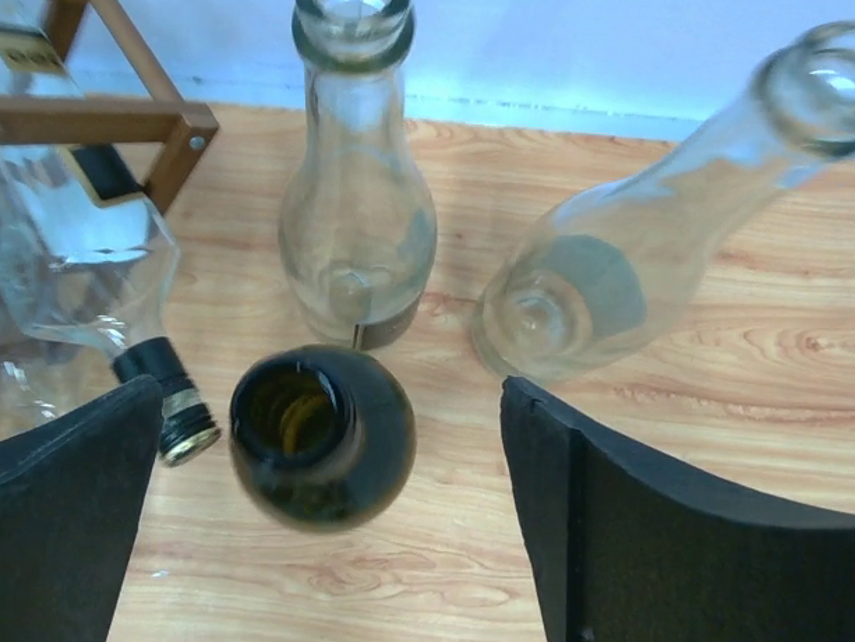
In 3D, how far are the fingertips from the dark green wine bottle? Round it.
2 centimeters
